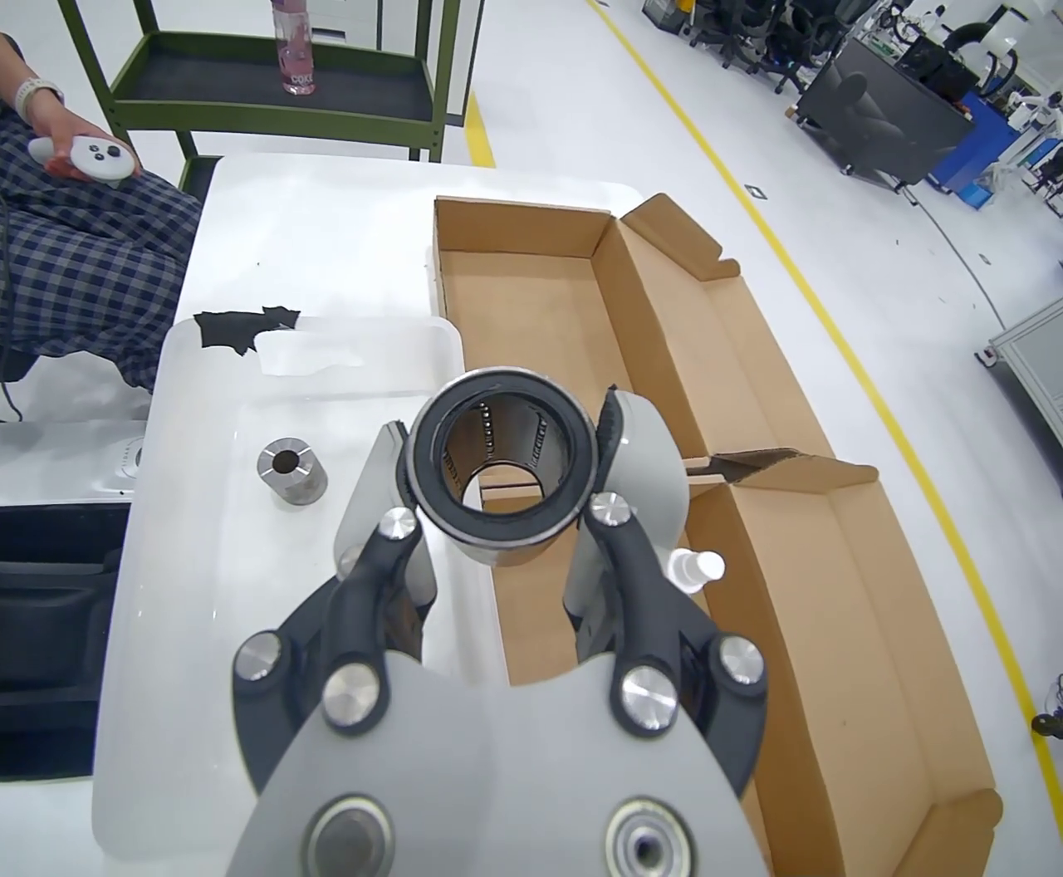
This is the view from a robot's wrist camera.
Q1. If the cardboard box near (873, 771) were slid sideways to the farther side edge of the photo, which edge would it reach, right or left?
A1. Left

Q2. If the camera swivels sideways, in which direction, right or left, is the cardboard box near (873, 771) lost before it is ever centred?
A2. Left

